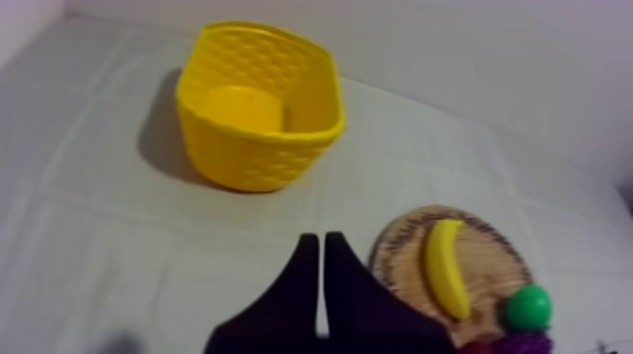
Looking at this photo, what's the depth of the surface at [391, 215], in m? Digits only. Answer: 0.513
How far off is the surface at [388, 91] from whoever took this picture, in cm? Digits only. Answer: 74.3
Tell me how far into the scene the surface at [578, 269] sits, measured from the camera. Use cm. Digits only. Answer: 59.2
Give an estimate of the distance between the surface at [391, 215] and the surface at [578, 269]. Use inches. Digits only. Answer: 18.2
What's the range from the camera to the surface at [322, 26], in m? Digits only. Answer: 0.625
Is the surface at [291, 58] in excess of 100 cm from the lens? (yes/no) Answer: no
